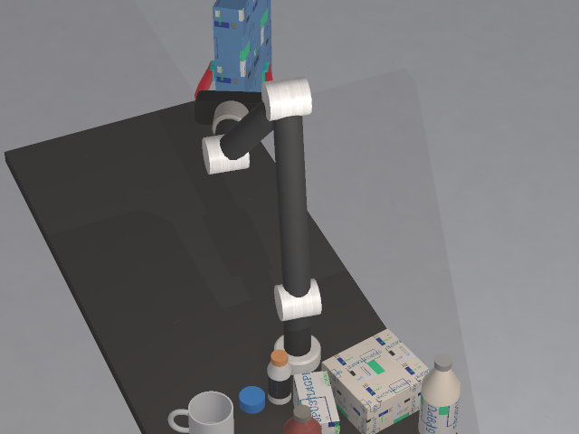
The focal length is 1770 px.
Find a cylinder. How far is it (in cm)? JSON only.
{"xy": [251, 400], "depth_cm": 315.7}
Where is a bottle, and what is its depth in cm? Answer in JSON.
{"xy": [440, 399], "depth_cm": 300.4}
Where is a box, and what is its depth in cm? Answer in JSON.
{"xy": [242, 43], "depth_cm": 325.8}
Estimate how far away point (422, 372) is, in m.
3.13
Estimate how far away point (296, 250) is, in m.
3.07
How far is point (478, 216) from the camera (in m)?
4.52
